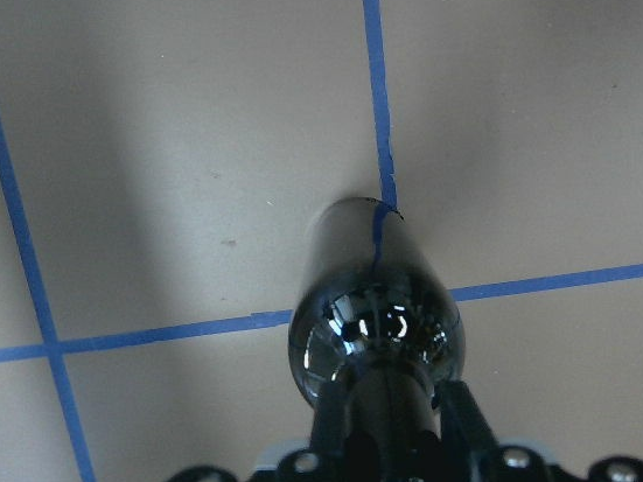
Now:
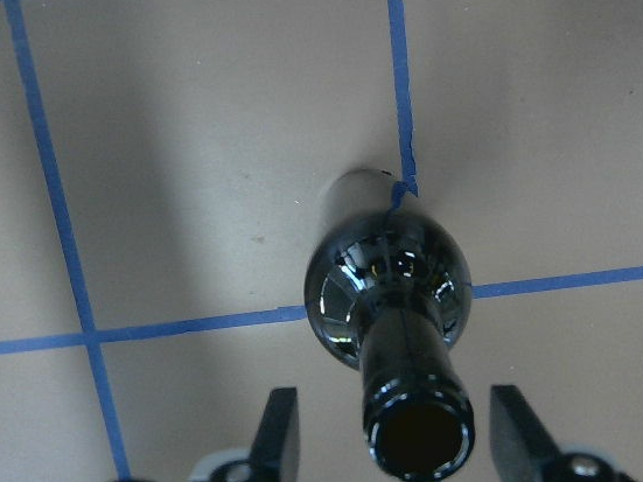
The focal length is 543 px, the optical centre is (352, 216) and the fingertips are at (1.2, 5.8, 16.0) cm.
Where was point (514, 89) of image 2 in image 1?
[497, 84]
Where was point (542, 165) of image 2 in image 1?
[527, 164]
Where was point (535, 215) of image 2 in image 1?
[522, 216]
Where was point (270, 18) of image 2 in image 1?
[238, 9]
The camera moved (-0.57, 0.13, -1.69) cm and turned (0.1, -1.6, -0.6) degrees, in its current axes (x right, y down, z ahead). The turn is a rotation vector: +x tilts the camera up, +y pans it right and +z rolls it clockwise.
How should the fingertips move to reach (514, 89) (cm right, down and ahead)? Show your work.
In image 1: (497, 84)
Lens distortion: small
Corrected for the turn = (497, 84) rotated by (-0.1, 1.6, 0.6) degrees = (515, 86)
Disparity in y = 86 − 89 = -3 px, too small to triangulate
Estimated depth ≈ 35.8 cm
Right of the camera = (x − centre x) × depth / focal length = (514 − 352) × 35.8 / 543 = 10.7 cm
Down from the camera = (y − centre y) × depth / focal length = (89 − 216) × 35.8 / 543 = -8.4 cm
From the fingertips = (right, down, depth) − fingertips = (10.7, -8.4, 35.8) − (1.2, 5.8, 16.0) = (9.5, -14.2, 19.8) cm
Between the fingers? no
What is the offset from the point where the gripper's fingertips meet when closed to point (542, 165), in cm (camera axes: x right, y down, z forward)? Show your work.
In image 1: (527, 164)
Lens distortion: small
Corrected for the turn = (527, 164) rotated by (-0.1, 1.6, 0.6) degrees = (544, 166)
Disparity in x = 544 − 542 = 2 px, too small to triangulate
Estimated depth ≈ 37.1 cm
Right of the camera = (x − centre x) × depth / focal length = (542 − 352) × 37.1 / 543 = 13.0 cm
Down from the camera = (y − centre y) × depth / focal length = (165 − 216) × 37.1 / 543 = -3.5 cm
From the fingertips = (right, down, depth) − fingertips = (13.0, -3.5, 37.1) − (1.2, 5.8, 16.0) = (11.8, -9.3, 21.1) cm
Between the fingers? no
